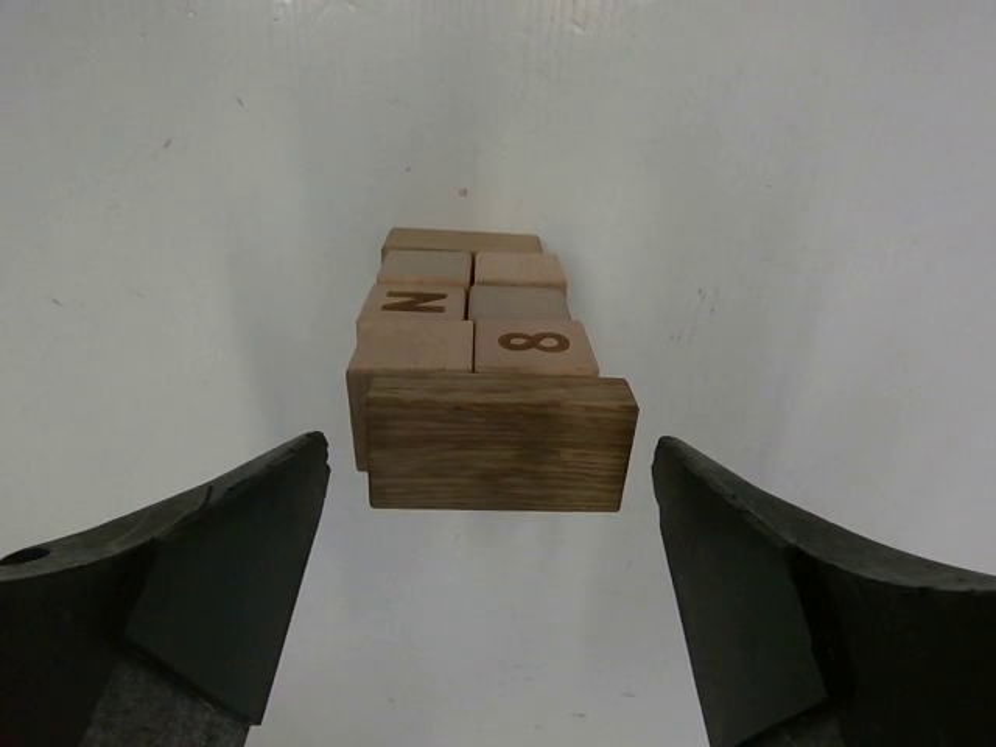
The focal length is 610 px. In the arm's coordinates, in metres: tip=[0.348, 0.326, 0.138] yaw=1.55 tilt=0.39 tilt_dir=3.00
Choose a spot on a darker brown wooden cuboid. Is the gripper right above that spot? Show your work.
Darker brown wooden cuboid: pixel (501, 441)
Spot straight below the gripper: (488, 445)
Error right in the picture: about 0.003 m
Error up in the picture: about 0.008 m
Picture right, in the arm's axes = (cos(yaw), sin(yaw)) = (cos(1.55), sin(1.55)) = (0.021, 1.000)
Picture up, in the arm's axes = (-sin(yaw), cos(yaw)) = (-1.000, 0.021)
Move = error right * picture right + error up * picture up = 0.003 * (0.021, 1.000) + 0.008 * (-1.000, 0.021) = (-0.008, 0.003) m
Goal = tip + move = (0.348, 0.326) + (-0.008, 0.003) = (0.340, 0.329) m
Length of the move = sqrt((-0.008)^2 + 0.003^2) = 0.009 m
Lined up (within 0.02 m)? 0.009 < 0.02, so yes
